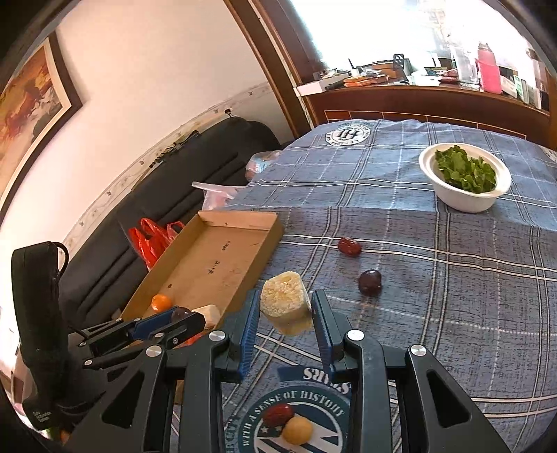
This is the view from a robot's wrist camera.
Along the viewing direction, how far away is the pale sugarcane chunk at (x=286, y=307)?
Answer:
11.4 cm
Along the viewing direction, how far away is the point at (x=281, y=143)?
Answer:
146.6 cm
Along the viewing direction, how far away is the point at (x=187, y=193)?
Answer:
107.3 cm
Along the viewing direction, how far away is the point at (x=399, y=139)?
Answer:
41.2 cm
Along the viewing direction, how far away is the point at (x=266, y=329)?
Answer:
23.1 cm
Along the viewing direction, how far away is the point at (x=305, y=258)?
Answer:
28.5 cm
